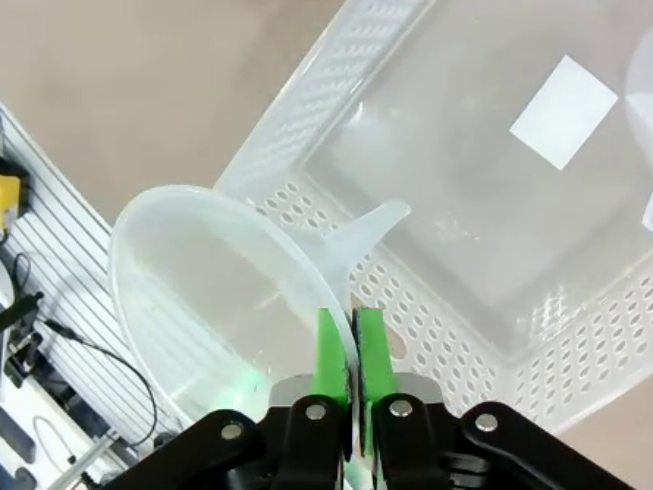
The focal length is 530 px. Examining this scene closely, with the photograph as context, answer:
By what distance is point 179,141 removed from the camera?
0.353 m

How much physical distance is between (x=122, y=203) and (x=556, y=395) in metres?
0.336

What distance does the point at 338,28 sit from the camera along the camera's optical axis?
0.664ft

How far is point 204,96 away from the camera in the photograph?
13.03 inches

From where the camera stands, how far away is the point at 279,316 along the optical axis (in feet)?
0.617

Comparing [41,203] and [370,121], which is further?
[41,203]

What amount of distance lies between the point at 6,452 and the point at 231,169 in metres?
1.185

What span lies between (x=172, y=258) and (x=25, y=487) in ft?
4.196

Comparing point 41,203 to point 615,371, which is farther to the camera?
point 41,203

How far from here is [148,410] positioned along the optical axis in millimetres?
747

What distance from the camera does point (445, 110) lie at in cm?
27.8

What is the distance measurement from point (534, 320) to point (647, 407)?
4.25 inches

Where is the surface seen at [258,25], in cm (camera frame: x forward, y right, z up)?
(29.7, -4.0, 13.0)

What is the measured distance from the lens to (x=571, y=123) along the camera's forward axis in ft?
0.836

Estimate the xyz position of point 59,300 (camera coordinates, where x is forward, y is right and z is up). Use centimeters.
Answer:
(73.3, -40.2, -8.7)

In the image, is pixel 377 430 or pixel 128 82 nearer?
pixel 377 430

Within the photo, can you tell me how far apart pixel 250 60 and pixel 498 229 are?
0.586 ft

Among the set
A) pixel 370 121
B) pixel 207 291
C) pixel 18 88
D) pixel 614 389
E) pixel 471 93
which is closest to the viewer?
pixel 207 291

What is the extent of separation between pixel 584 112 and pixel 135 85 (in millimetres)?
291

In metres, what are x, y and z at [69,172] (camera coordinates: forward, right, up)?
(0.410, -0.216, 0.059)

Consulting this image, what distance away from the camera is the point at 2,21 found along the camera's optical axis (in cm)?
37.7

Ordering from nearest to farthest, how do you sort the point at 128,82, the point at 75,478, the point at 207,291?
the point at 207,291 → the point at 128,82 → the point at 75,478

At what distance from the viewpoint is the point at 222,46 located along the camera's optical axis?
311 mm
